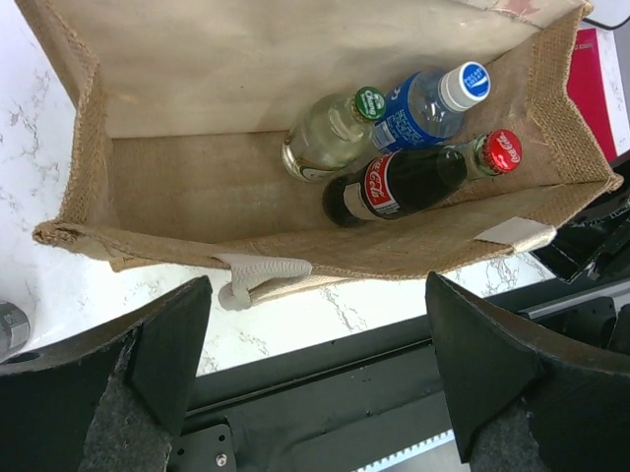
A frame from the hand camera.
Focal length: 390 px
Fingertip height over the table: 0.281m.
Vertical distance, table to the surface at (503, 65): 0.207m.
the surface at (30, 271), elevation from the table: 0.000m.
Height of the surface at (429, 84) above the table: 0.173m.
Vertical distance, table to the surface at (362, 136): 0.141m.
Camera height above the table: 0.422m.
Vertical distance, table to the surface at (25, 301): 0.000m.
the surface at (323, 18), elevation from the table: 0.179m.
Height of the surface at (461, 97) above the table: 0.203m.
